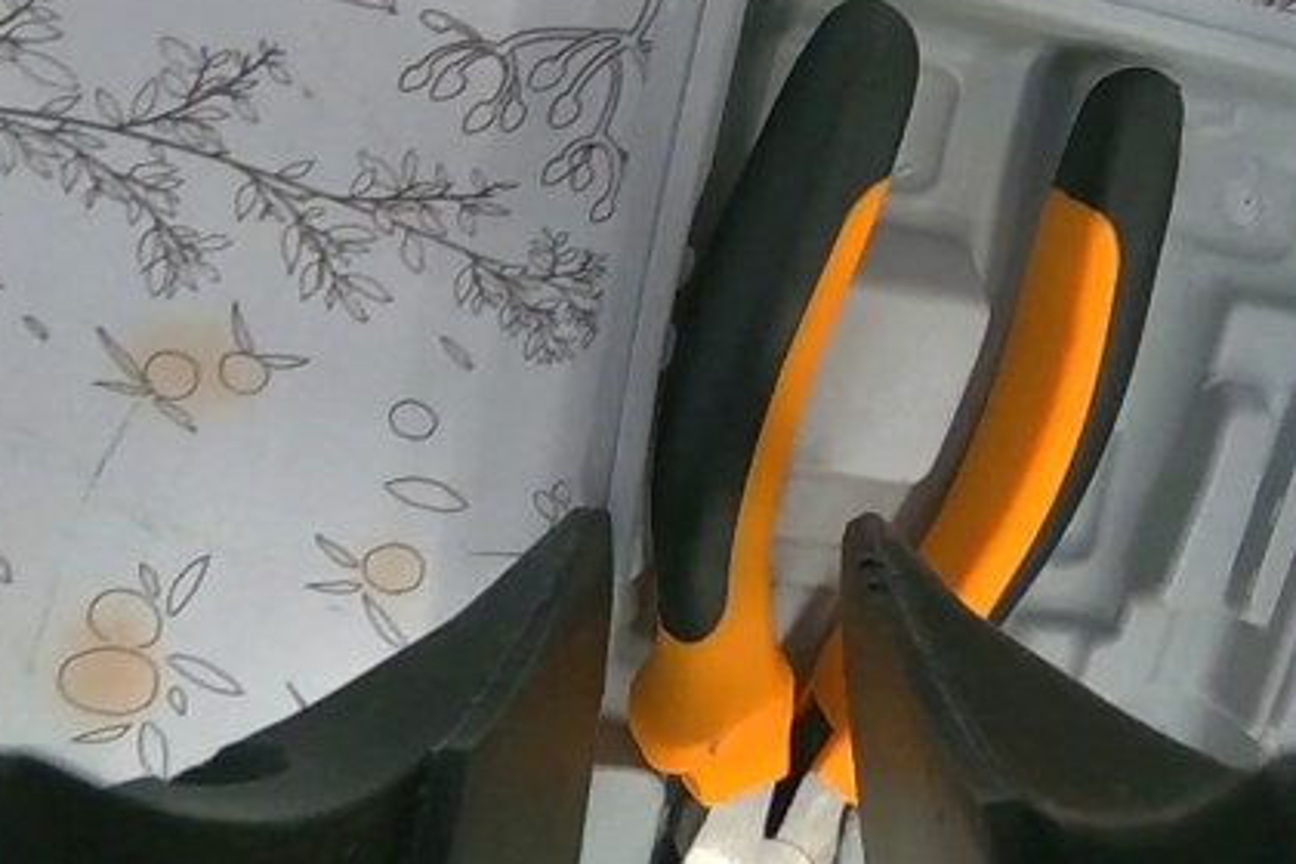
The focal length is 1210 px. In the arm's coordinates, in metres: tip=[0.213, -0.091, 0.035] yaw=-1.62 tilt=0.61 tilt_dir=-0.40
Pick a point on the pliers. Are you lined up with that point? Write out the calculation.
Pliers: at (754, 742)
Where the gripper would land, going straight down: (720, 540)
Gap right in the picture ≈ 0.006 m
Gap up in the picture ≈ -0.031 m
Picture right, in the arm's axes = (cos(yaw), sin(yaw)) = (cos(-1.62), sin(-1.62)) = (-0.049, -0.999)
Picture up, in the arm's axes = (-sin(yaw), cos(yaw)) = (0.999, -0.049)
Move = gap right · picture right + gap up · picture up = 0.006 · (-0.049, -0.999) + (-0.031) · (0.999, -0.049) = (-0.031, -0.004) m
Goal = tip + move = (0.213, -0.091) + (-0.031, -0.004) = (0.182, -0.095) m
Distance to move = √((-0.031)² + (-0.004)²) = 0.031 m
Lined up (within 0.02 m)? 0.031 ≥ 0.02, so no
